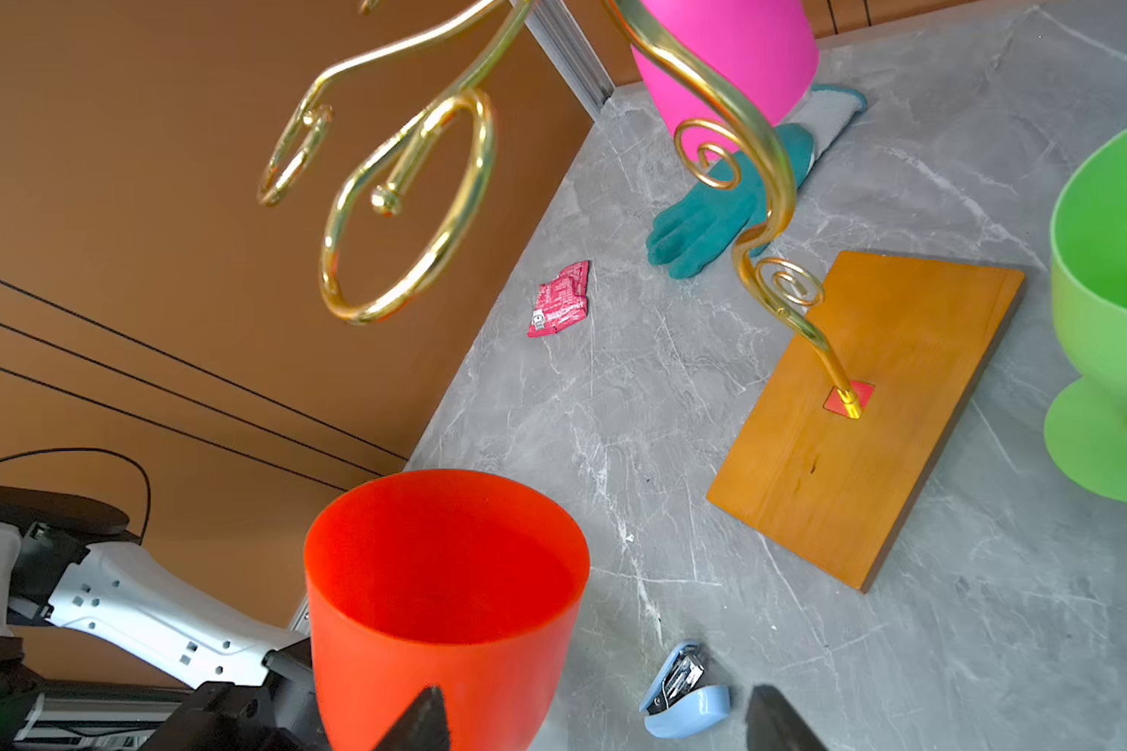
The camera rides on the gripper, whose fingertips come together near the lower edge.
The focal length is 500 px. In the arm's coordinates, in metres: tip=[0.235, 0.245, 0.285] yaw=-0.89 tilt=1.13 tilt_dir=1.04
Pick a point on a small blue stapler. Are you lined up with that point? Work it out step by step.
Small blue stapler: at (688, 696)
Going straight down, the gripper lands at: (879, 734)
Gap right in the picture ≈ -0.104 m
Gap up in the picture ≈ 0.021 m
Picture right, in the arm's axes = (cos(yaw), sin(yaw)) = (cos(-0.89), sin(-0.89)) = (0.629, -0.777)
Picture up, in the arm's axes = (-sin(yaw), cos(yaw)) = (0.777, 0.629)
Move = gap right · picture right + gap up · picture up = -0.104 · (0.629, -0.777) + 0.021 · (0.777, 0.629) = (-0.049, 0.094) m
Target = tip + move = (0.235, 0.245) + (-0.049, 0.094) = (0.186, 0.339) m
Length of the move = √((-0.049)² + 0.094²) = 0.106 m
Lined up (within 0.02 m)? 0.106 ≥ 0.02, so no
